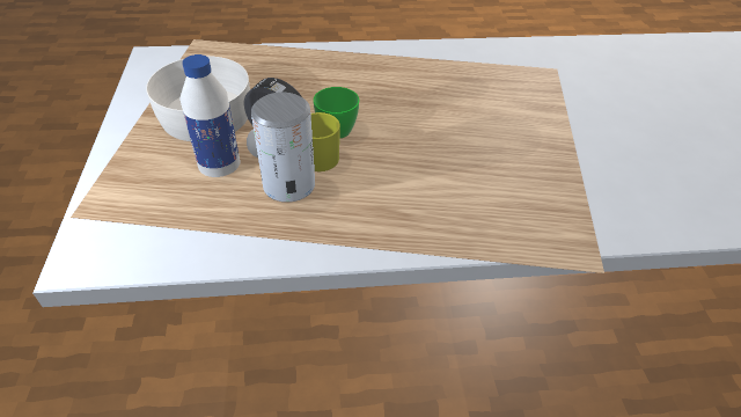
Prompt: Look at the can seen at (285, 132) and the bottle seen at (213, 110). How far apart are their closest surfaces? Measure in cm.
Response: 5 centimetres.

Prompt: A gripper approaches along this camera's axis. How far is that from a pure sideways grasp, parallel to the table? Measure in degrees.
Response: 46°.

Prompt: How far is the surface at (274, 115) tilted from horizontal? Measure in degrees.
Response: 0°.

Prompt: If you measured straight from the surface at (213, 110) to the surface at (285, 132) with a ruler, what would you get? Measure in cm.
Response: 10 centimetres.

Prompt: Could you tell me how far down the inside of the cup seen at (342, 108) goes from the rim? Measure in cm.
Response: 5 centimetres.

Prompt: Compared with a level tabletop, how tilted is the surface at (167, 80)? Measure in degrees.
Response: 86°.

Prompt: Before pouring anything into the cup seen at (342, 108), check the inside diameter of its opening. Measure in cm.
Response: 6 centimetres.

